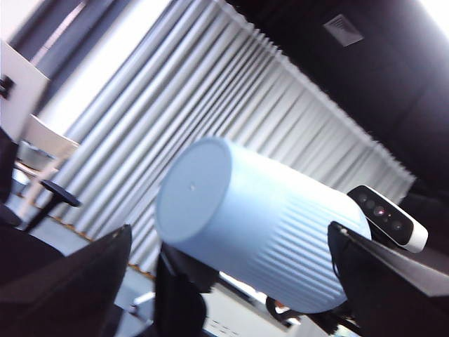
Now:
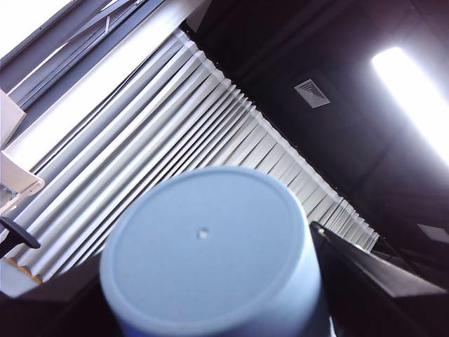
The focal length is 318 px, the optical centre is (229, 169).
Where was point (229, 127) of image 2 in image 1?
[253, 76]
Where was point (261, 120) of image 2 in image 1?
[288, 65]
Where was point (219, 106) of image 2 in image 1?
[241, 55]
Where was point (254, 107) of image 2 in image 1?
[280, 51]
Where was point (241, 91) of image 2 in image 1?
[266, 35]
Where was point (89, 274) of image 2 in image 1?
on the gripper
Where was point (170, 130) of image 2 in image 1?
[194, 84]
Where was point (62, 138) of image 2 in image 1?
[91, 101]
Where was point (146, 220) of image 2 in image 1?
moved
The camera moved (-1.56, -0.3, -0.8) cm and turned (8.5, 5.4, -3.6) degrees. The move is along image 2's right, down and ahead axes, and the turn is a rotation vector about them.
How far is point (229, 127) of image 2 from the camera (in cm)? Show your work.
Match in image 1: (253, 76)
Lens distortion: small
Without the rotation = (253, 76) rotated by (-8.5, -5.4, 3.6) degrees = (227, 126)
Parallax in x = 227 - 229 = -2 px, too small to triangulate
Depth by eye ≈ 323.9 cm
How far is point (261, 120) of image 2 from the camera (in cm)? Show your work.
Match in image 1: (288, 65)
Lens distortion: small
Without the rotation = (288, 65) rotated by (-8.5, -5.4, 3.6) degrees = (261, 119)
Parallax in y = 119 - 120 = -1 px, too small to triangulate
Depth by eye ≈ 337.3 cm
